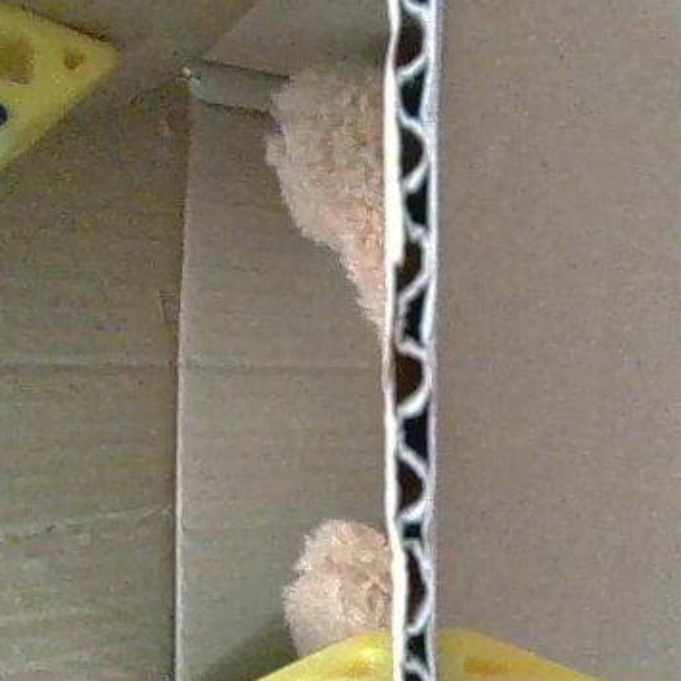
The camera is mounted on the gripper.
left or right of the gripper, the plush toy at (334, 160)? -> left
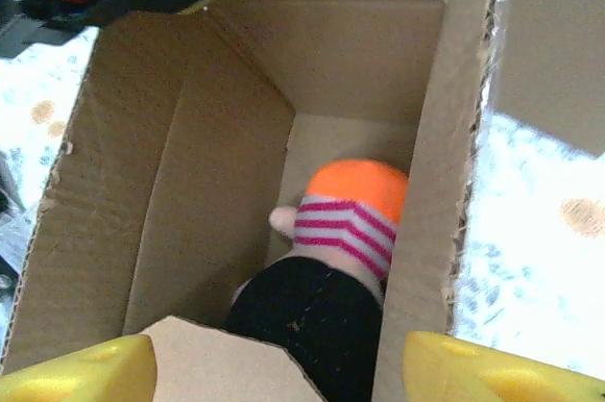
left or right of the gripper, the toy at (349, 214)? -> right
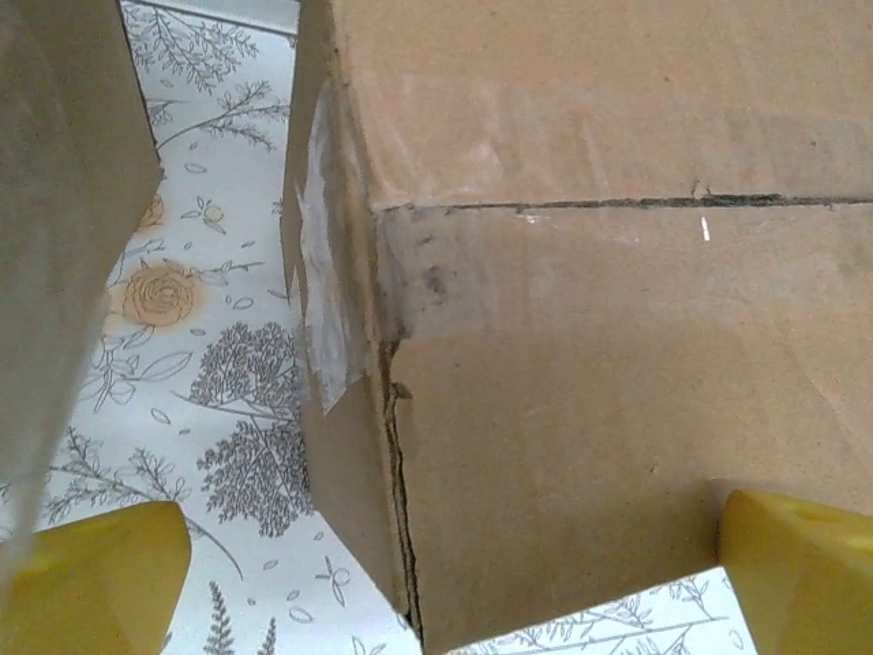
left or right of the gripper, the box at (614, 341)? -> right
